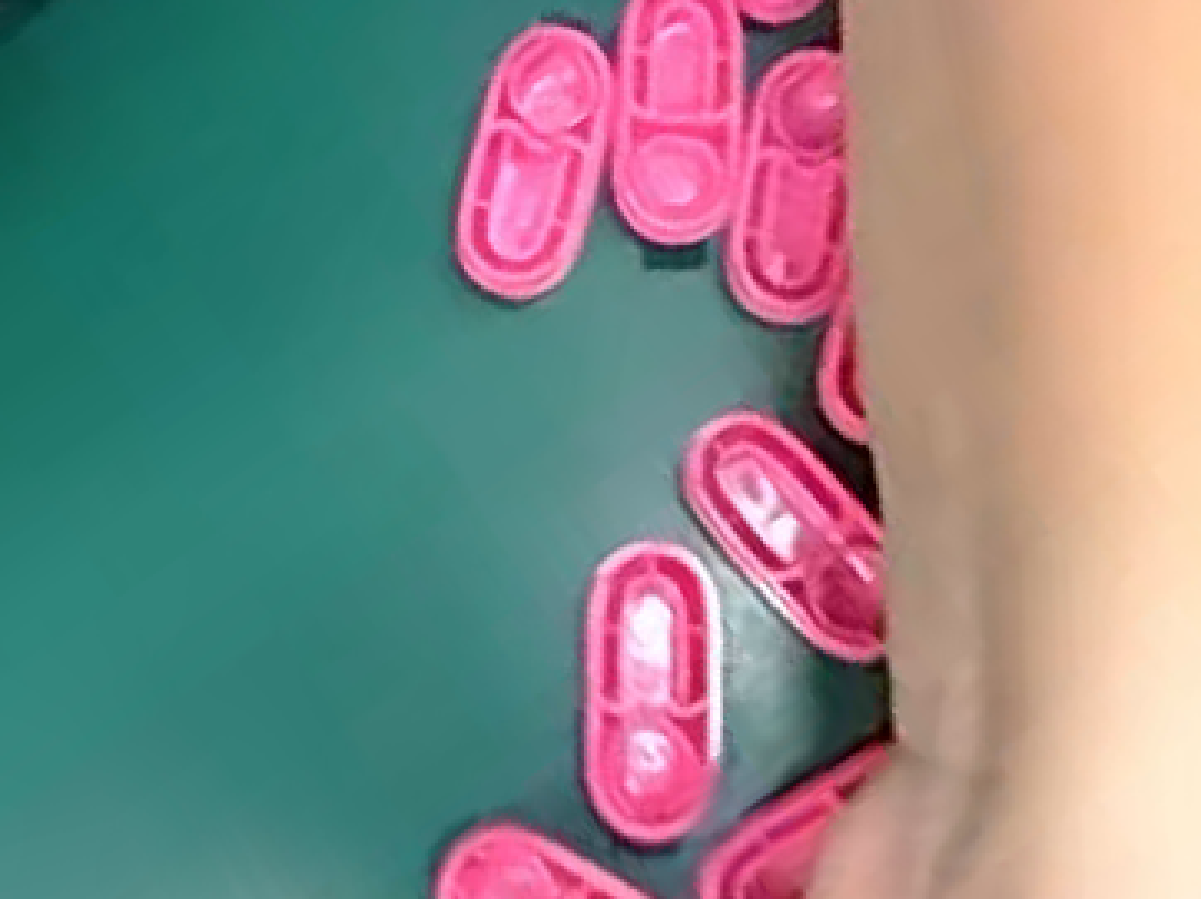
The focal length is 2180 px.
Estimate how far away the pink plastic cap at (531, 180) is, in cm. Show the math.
Edges: (566, 22), (503, 303)
Physical span ≈ 3.6 cm
Span in pixels = √((566 - 503)² + (303 - 22)²) = 288 px
Distance = focal length · physical span / span in pixels = 2180 · 3.6 / 288 = 27.2 cm
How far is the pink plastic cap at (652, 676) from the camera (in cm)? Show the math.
Edges: (652, 540), (652, 849)
Physical span ≈ 3.7 cm
Span in pixels = 849 - 540 = 309 px
Distance = focal length · physical span / span in pixels = 2180 · 3.7 / 309 = 26.1 cm
